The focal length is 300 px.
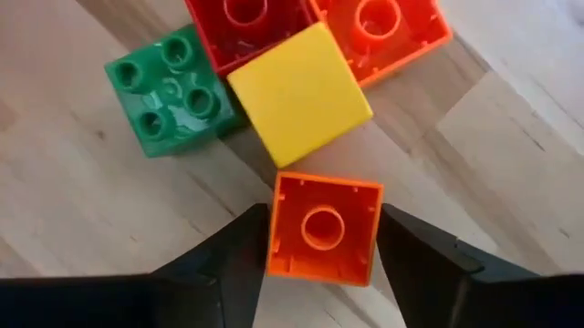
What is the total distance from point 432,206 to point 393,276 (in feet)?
0.114

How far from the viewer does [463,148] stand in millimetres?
109

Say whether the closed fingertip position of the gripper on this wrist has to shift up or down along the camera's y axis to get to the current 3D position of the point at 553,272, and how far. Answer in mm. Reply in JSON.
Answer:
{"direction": "down", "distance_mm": 22}

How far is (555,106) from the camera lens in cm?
10.7

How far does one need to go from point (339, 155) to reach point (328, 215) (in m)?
0.026

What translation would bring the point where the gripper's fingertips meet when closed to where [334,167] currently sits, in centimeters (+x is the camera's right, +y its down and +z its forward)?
(0.3, -1.8, 0.2)

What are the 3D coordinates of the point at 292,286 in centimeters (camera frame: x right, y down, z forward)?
(-0.2, 4.7, 11.4)

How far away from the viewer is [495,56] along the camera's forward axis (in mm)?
106

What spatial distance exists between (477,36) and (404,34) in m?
0.038

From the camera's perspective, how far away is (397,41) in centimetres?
8.9

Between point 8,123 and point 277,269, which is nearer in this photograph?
point 277,269

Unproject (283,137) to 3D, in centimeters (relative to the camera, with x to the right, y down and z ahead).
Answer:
(-0.4, -0.8, 8.1)

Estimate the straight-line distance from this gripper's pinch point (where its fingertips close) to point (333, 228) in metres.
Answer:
0.015

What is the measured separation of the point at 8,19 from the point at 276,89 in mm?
113

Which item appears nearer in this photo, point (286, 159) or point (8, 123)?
point (286, 159)

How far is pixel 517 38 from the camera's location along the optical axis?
0.347 ft

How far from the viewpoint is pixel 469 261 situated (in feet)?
0.207

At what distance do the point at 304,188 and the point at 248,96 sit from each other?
0.033m

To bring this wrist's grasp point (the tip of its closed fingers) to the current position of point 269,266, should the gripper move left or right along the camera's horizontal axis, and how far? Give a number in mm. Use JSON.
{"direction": "left", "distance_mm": 19}

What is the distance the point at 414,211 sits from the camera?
0.364 ft

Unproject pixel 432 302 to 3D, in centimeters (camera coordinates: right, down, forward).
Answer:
(3.2, 3.3, 7.0)

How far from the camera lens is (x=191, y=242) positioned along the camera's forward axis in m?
0.114

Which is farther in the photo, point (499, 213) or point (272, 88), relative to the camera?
point (499, 213)

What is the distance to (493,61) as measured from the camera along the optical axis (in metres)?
0.107

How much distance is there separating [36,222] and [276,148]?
4.21 inches
